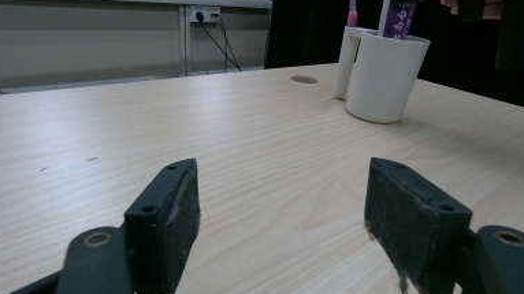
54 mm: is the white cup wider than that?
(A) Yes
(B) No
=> (A)
